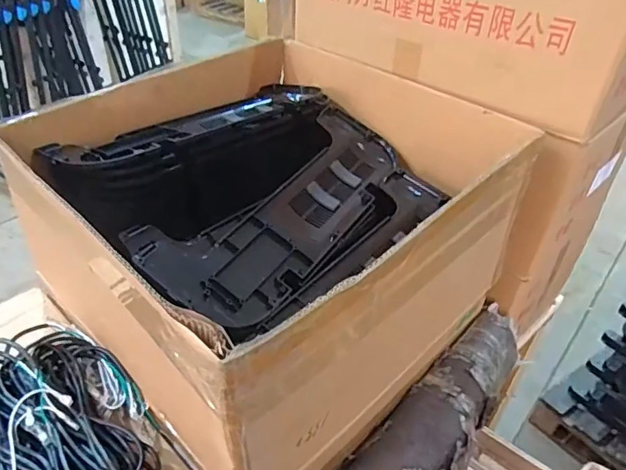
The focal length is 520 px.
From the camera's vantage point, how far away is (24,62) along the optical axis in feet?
7.976

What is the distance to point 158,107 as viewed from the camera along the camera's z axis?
2.883 feet

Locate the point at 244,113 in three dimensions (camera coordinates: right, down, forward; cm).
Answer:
(-11.6, -20.1, 86.8)

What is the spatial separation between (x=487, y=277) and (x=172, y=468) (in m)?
0.549

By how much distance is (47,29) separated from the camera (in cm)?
240.5

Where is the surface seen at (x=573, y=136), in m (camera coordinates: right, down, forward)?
(0.348, -0.131, 0.749)

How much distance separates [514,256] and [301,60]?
20.06 inches

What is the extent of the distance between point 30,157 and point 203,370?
0.471m

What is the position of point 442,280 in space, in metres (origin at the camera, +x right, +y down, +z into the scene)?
(0.167, 0.060, 0.702)

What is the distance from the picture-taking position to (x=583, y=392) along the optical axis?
5.535 feet

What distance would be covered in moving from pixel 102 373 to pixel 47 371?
0.234 ft

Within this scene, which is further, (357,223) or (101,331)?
(357,223)

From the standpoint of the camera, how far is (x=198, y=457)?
59.5cm

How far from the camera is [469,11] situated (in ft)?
2.505

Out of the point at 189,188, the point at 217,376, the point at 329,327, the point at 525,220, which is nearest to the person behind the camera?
the point at 217,376

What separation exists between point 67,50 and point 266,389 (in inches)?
102.47

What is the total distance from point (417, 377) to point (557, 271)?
444 millimetres

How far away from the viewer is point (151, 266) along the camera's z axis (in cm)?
63.2

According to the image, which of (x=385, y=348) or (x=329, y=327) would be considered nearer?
(x=329, y=327)

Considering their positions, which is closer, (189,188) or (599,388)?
(189,188)

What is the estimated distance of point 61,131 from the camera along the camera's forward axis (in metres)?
0.752

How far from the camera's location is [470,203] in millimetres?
634

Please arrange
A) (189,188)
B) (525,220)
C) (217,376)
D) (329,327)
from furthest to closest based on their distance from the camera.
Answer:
(525,220), (189,188), (329,327), (217,376)
